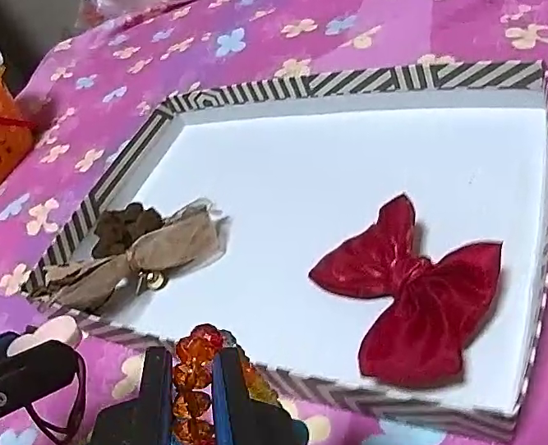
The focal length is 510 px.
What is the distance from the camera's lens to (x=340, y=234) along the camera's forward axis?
0.300m

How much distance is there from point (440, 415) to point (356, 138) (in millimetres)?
220

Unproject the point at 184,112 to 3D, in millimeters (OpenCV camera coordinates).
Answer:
(-80, -101, 451)

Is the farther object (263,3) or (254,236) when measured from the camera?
(263,3)

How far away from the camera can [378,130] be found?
1.149 feet

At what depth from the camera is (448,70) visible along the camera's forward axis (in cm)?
31.6

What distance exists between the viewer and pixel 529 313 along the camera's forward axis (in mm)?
214

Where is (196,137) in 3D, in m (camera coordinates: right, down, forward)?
(-0.067, -0.076, 0.443)

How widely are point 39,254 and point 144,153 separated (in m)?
0.136

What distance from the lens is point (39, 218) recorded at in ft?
1.492

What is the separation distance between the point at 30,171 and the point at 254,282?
1.329 ft

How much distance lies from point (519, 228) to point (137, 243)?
232 mm

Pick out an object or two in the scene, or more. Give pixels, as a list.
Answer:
- bead bracelet [197,383]

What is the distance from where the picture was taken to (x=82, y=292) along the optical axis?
31.3 centimetres

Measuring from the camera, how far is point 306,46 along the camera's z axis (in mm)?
498

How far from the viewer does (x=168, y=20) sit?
2.530 feet

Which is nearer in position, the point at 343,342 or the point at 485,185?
the point at 343,342

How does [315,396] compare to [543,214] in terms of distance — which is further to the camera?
[543,214]
